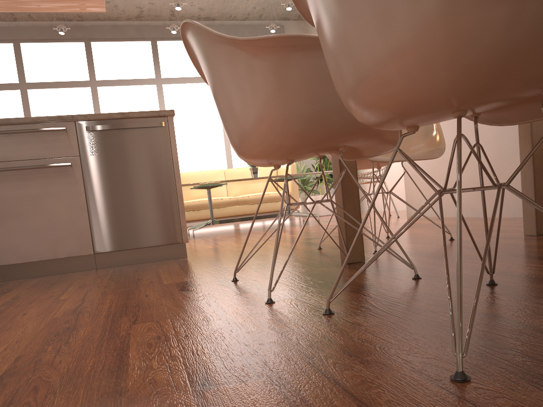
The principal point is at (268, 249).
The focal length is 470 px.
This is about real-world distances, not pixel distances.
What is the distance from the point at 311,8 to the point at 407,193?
3.81 meters

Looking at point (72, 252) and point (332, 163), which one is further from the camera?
point (72, 252)

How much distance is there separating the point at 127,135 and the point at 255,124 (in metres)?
1.62

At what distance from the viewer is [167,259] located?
2.88 metres

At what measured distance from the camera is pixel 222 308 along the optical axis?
4.36 feet

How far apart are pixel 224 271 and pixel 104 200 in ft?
3.50

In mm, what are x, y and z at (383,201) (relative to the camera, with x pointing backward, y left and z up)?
(-2669, -659, 270)

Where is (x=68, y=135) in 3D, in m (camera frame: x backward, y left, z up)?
(-2.67, 1.14, 0.65)

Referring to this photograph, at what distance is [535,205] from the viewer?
0.86m

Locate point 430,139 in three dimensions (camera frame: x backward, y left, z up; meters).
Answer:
(-2.40, -0.83, 0.56)

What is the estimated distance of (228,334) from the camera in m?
1.05

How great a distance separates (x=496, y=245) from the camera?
1.15 m

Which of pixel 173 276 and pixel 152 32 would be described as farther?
pixel 152 32

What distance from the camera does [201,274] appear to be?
208 centimetres

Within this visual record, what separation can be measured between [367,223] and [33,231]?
272cm

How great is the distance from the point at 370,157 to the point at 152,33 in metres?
7.03

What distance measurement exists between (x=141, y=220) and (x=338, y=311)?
1925 mm

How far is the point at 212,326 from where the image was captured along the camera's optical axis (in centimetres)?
114

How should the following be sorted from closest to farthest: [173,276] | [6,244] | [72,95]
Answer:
1. [173,276]
2. [6,244]
3. [72,95]

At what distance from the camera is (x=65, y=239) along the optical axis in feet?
8.88

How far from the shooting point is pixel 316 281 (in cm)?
160

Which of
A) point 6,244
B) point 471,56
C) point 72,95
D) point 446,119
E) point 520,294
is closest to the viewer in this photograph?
point 471,56

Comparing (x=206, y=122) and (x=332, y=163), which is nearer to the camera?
(x=332, y=163)
